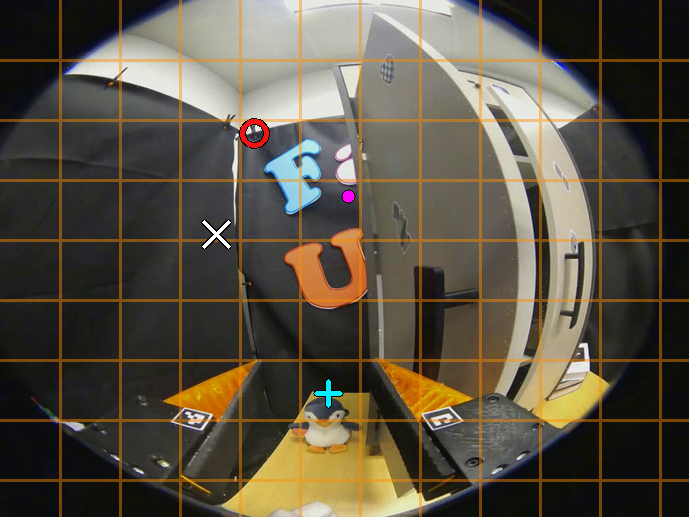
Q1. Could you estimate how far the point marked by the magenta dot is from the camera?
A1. 869 millimeters

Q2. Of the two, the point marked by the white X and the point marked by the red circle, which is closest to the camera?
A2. the point marked by the white X

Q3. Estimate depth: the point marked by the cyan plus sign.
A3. 827 millimeters

